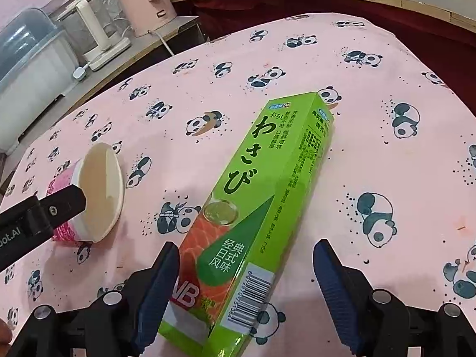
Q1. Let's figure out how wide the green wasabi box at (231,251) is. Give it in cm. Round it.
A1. About 5 cm, judging by the image.

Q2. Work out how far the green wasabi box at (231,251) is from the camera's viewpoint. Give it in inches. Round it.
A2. Looks like 5 in.

